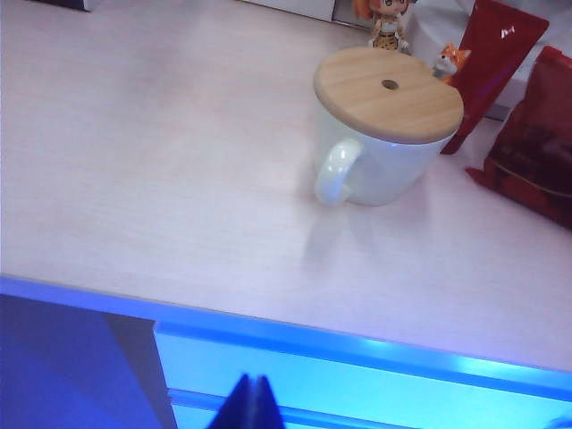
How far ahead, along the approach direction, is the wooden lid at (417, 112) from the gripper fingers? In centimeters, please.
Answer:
19.7 centimeters
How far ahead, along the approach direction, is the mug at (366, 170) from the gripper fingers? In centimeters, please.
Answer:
18.9 centimeters
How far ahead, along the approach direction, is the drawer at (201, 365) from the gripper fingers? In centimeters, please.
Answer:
16.5 centimeters
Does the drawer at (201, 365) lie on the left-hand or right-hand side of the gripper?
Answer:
Left
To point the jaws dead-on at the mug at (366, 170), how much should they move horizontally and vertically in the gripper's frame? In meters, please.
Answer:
Right by 0.057 meters, down by 0.026 meters
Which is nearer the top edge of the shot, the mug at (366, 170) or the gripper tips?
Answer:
The mug at (366, 170)
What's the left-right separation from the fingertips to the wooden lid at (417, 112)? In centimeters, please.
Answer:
Right by 8.7 centimeters
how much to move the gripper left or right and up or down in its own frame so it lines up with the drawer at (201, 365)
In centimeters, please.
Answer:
Left by 6.7 centimeters, down by 18.8 centimeters
